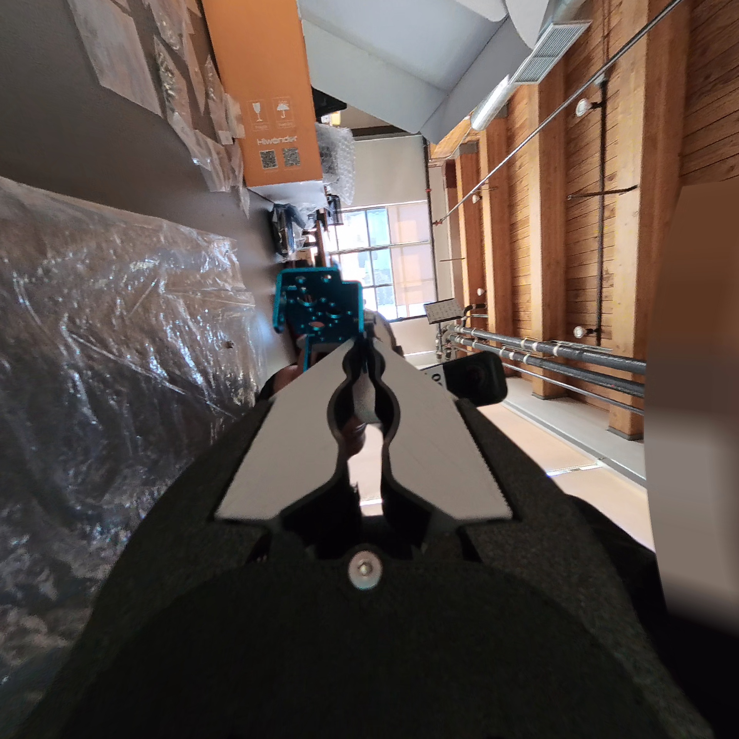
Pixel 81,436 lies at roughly 10.5 centimeters from the camera.
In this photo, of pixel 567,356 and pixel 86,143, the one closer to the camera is pixel 86,143.
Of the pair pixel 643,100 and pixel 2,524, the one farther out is pixel 643,100.
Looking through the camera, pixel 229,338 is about 24.2 centimeters away.
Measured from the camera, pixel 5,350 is 8.6 centimeters away.
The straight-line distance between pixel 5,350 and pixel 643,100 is 356.8 centimeters.
